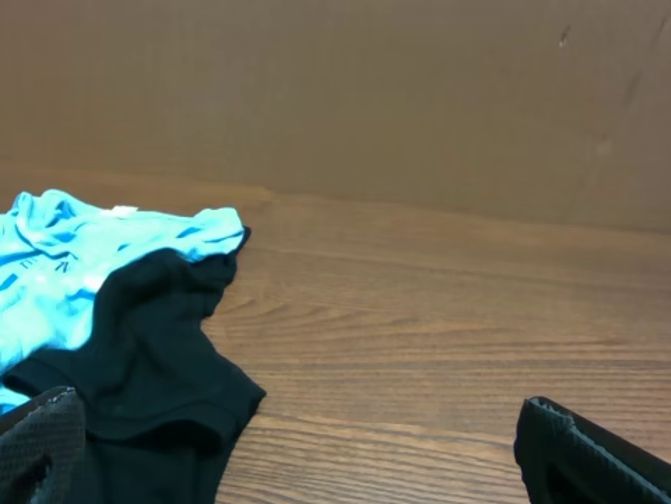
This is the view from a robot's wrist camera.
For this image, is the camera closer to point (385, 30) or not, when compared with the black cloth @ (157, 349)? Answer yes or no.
No

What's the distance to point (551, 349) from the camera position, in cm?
Approximately 39.7 centimetres

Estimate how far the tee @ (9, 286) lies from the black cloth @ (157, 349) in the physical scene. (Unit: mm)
Approximately 130 millimetres

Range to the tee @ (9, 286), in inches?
Approximately 12.6 inches

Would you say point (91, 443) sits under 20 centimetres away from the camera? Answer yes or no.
No

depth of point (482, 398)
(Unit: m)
Approximately 0.336 metres

